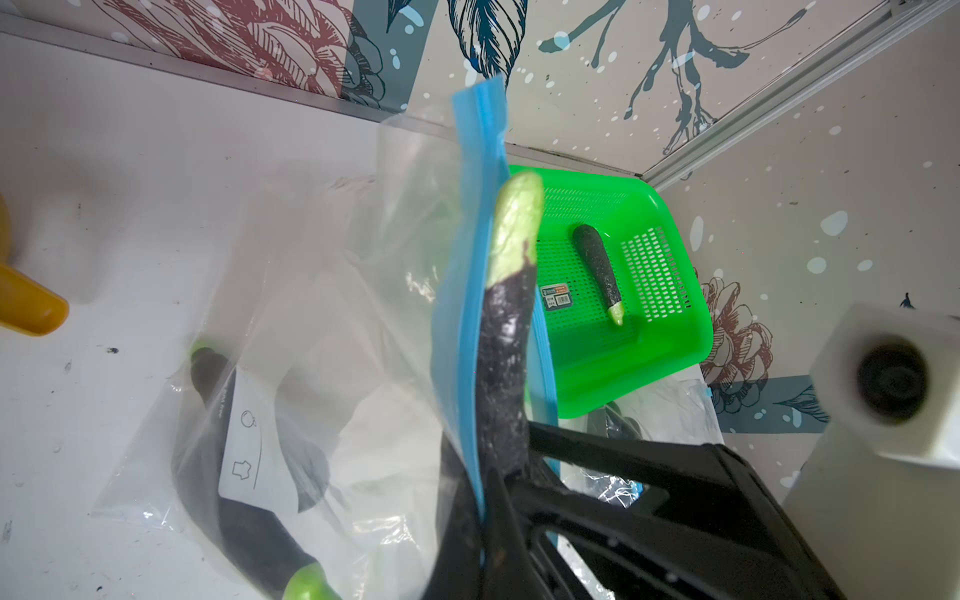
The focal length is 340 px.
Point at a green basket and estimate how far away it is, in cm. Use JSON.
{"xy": [608, 359], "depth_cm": 49.5}
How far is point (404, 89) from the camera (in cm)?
45.6
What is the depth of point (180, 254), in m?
0.293
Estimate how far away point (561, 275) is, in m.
0.508
